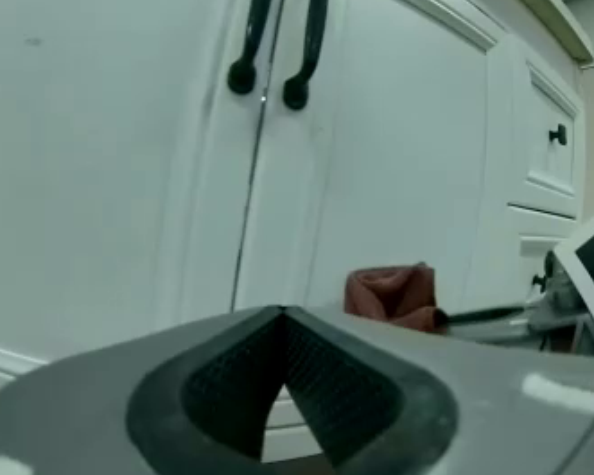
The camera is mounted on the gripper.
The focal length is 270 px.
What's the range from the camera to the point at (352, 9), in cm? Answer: Roughly 16.7 centimetres
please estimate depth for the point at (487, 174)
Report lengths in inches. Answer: Roughly 10.1 inches
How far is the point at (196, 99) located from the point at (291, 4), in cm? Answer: Roughly 10.1 centimetres
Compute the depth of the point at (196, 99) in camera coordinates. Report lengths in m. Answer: Roughly 0.145 metres
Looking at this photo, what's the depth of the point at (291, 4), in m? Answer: Roughly 0.147 metres
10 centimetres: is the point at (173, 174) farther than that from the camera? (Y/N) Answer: Y
